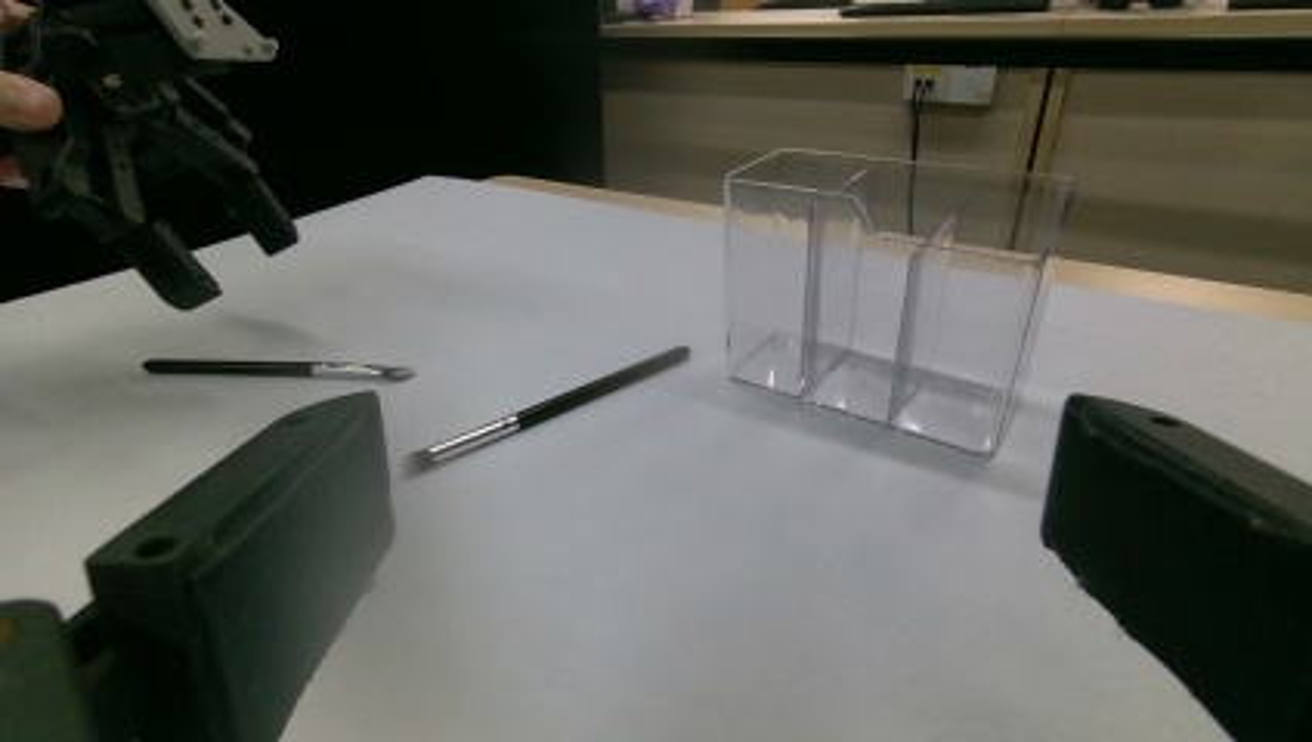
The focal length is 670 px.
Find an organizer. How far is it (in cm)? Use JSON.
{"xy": [889, 251], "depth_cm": 25.7}
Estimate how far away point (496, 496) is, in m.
0.27
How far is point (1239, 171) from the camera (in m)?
1.16
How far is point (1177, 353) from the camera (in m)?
0.33
